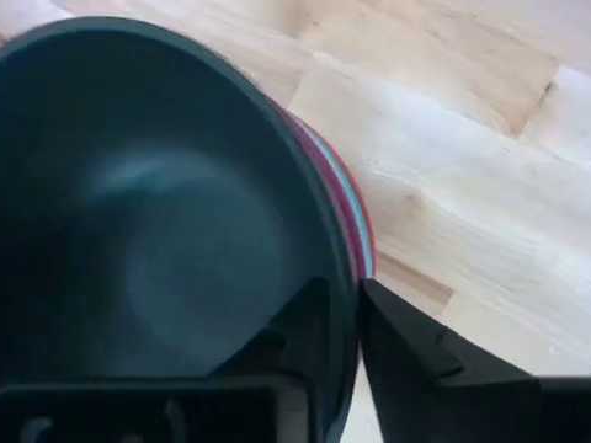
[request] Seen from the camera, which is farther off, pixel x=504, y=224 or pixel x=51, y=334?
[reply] That's pixel x=504, y=224.
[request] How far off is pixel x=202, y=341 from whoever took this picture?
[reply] Somewhere near 161 mm.
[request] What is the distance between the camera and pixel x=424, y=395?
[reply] Close to 61 mm.
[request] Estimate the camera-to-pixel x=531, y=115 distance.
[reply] Somewhere near 205 mm.
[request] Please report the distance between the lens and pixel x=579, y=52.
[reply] About 197 mm.
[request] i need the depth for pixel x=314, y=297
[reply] The depth is 90 mm.
